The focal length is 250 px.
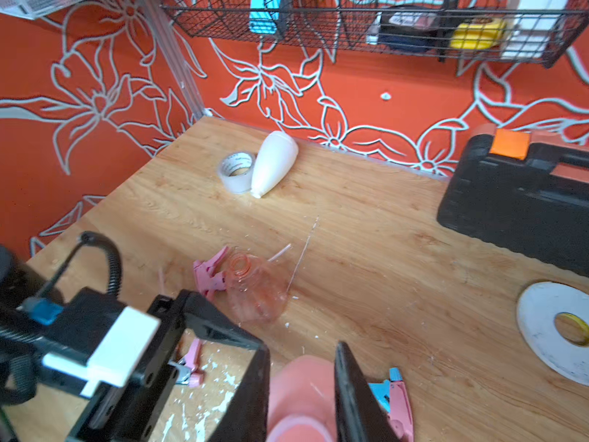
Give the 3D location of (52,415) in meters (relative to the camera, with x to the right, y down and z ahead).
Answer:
(-0.358, 0.268, 0.386)

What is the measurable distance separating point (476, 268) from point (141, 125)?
34.97 inches

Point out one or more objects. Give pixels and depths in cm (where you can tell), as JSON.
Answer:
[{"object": "flat white tape roll", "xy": [575, 332], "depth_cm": 32.8}, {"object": "translucent orange bottle", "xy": [258, 293], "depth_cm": 35.1}, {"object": "clear tape roll", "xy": [236, 170]}, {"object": "all-pink nozzle", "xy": [208, 273], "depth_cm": 46.7}, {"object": "cream-white bottle", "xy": [273, 162], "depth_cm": 54.8}, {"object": "opaque pink spray bottle", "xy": [300, 390], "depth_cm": 21.4}]

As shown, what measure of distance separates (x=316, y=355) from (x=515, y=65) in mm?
510

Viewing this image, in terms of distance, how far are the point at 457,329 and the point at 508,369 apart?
0.221ft

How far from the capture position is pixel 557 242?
336 millimetres

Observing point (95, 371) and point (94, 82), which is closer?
point (95, 371)

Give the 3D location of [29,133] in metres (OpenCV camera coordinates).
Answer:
(-0.575, -0.177, 0.555)

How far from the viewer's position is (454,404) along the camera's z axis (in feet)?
1.018

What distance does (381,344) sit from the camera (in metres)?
0.363

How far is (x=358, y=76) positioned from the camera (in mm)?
502

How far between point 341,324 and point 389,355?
0.077 meters

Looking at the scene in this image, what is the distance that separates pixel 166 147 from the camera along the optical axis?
76.2 centimetres

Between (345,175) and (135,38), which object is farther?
(135,38)

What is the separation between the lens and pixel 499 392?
12.17 inches

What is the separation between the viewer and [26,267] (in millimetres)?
224

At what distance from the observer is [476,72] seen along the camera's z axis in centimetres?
39.2

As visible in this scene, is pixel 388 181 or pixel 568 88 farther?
pixel 388 181
